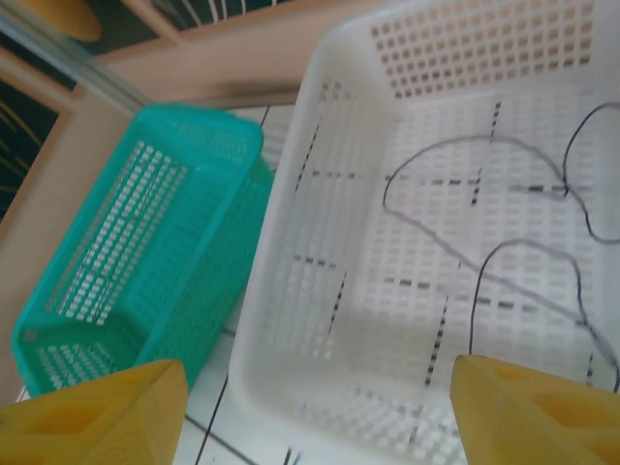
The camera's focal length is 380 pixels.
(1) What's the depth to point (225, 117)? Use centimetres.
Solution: About 38.8 centimeters.
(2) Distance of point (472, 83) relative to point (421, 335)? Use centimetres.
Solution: About 23.5 centimeters.
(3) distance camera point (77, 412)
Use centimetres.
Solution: About 7.1 centimeters.
